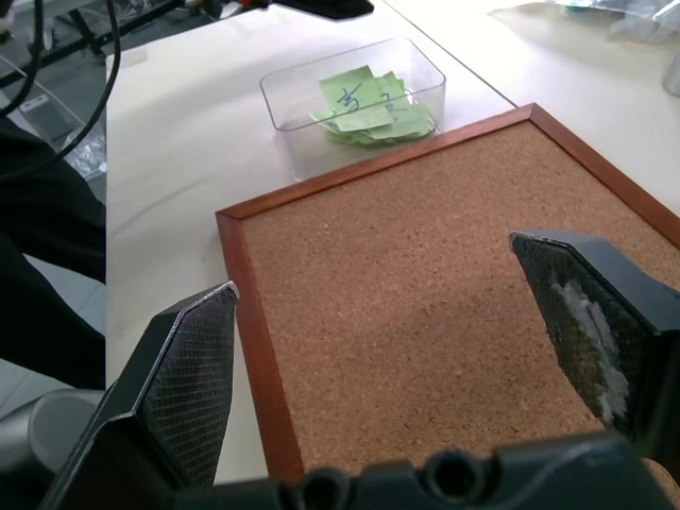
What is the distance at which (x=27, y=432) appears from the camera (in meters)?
0.311

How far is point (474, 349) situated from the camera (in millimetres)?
240

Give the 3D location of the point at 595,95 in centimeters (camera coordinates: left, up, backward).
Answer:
(-24.6, 15.2, -39.4)

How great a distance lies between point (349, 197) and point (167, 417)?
0.926 feet

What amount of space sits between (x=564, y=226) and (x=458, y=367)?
0.425ft

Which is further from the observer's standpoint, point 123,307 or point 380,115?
point 380,115

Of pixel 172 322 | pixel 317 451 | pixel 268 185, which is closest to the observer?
pixel 172 322

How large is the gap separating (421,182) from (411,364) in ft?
0.515

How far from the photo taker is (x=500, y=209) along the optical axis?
305mm

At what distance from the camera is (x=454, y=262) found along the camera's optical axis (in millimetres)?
280

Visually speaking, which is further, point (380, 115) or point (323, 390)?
point (380, 115)

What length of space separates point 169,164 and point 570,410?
1.265 feet

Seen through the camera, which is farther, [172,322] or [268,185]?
[268,185]

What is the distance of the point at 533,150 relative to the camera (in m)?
0.342

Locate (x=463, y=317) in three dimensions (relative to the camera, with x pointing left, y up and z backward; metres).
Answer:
(-0.077, -0.038, -0.254)

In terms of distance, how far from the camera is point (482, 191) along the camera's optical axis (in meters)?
0.319

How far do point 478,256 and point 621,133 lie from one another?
19.6cm

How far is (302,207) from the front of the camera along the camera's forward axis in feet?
1.094

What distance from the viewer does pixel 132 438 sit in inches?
2.37

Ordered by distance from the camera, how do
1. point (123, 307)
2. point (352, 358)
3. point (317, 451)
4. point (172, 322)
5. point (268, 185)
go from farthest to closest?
1. point (268, 185)
2. point (123, 307)
3. point (352, 358)
4. point (317, 451)
5. point (172, 322)

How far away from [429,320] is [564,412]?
0.277ft

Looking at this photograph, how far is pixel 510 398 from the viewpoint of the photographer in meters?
0.220

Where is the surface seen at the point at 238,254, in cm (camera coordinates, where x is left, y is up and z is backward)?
(7.2, 0.0, -30.9)
